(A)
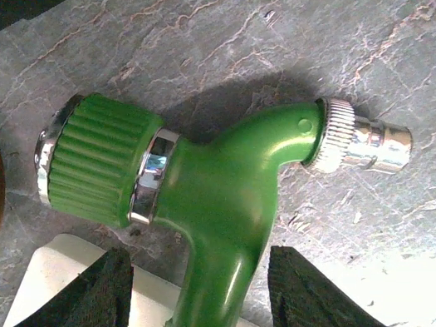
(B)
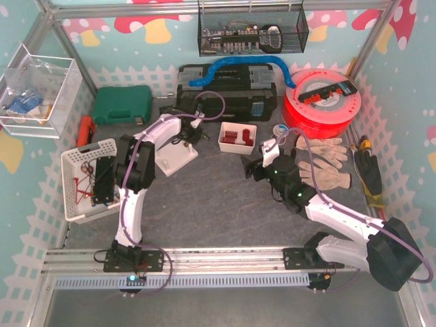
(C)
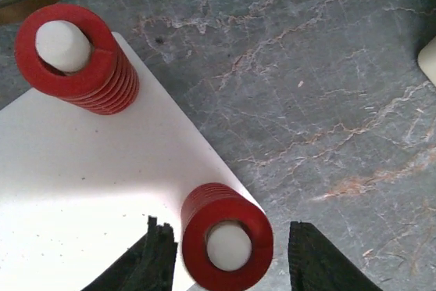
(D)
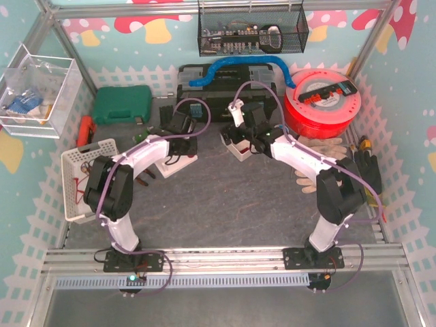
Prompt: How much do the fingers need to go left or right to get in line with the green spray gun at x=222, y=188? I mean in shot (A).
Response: 0.5cm right

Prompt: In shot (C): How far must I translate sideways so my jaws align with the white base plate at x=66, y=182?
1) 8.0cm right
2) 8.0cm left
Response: 2

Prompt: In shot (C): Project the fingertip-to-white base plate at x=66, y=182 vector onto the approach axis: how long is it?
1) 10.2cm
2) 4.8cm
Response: 2

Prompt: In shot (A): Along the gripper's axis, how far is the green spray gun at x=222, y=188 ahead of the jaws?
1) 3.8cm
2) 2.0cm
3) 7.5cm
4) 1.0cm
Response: 4

